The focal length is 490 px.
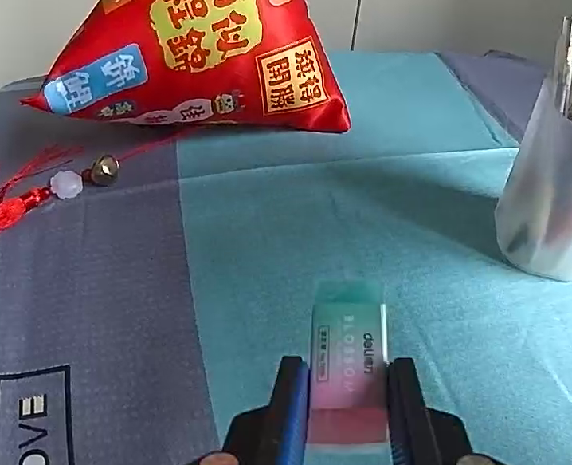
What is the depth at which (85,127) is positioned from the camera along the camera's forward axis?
33.4cm

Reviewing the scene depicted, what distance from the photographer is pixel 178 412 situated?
0.190 meters

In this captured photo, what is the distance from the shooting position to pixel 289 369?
4.44 inches

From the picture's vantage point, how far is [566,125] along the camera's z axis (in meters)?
0.195

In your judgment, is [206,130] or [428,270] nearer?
[428,270]

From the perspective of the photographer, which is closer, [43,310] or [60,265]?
[43,310]

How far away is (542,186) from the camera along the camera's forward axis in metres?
0.223

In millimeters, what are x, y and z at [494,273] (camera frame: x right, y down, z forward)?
(114, 23, 252)

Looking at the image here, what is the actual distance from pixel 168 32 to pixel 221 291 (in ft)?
0.467

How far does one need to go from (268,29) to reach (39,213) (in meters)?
0.175

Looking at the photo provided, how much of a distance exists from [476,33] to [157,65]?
0.587m

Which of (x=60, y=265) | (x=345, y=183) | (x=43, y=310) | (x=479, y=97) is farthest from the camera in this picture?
(x=479, y=97)

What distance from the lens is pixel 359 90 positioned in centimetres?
38.5

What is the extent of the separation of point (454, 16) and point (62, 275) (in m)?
0.640

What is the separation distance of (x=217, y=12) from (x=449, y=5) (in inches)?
19.86

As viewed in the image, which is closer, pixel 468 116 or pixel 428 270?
pixel 428 270

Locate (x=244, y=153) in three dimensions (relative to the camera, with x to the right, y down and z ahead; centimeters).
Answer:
(-2.8, -5.1, 31.4)

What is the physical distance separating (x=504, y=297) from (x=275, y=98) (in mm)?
182

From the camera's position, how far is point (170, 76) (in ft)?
0.865

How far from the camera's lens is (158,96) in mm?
272

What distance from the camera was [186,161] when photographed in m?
0.306

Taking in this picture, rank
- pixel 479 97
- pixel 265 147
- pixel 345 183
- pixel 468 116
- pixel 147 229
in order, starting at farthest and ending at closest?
pixel 479 97 → pixel 468 116 → pixel 265 147 → pixel 345 183 → pixel 147 229

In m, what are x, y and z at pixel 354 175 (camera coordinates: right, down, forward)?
(0.043, -0.035, 0.301)
